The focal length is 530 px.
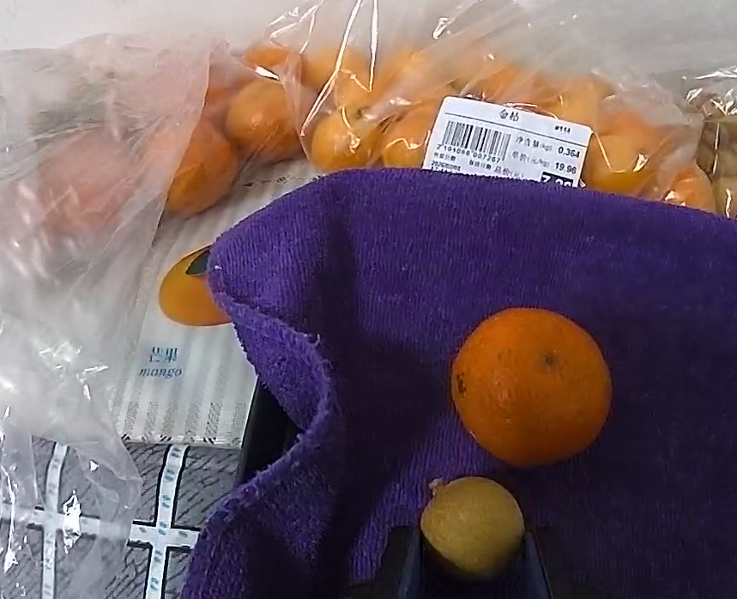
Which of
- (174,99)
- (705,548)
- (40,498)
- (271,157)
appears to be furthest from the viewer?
(271,157)

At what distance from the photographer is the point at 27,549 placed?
0.13m

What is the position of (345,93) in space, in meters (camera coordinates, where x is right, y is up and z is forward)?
(-0.012, 0.083, 0.200)

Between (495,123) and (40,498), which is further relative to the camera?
(495,123)

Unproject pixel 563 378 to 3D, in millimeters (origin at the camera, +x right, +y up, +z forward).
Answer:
(46, -18, 117)

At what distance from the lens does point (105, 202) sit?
16.0cm

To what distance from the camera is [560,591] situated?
7.8 cm

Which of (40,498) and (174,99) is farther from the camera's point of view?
(174,99)

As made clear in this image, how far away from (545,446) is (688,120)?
6.74 inches

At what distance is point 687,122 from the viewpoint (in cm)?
19.4

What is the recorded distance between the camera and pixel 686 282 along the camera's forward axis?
149mm

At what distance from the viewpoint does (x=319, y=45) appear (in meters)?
0.21

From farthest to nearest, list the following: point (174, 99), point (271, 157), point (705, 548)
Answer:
point (271, 157) → point (174, 99) → point (705, 548)

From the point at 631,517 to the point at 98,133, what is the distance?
0.711 ft

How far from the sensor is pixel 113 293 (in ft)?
0.51

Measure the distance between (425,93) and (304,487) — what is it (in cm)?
15.3

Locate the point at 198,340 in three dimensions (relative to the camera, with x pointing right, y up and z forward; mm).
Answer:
(-58, -12, 174)

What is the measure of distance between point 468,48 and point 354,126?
56 millimetres

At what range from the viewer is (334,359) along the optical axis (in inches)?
5.25

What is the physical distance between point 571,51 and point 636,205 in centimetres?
9.2

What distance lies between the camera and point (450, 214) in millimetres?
154

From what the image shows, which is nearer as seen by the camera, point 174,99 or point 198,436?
point 198,436

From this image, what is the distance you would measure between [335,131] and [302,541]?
152mm
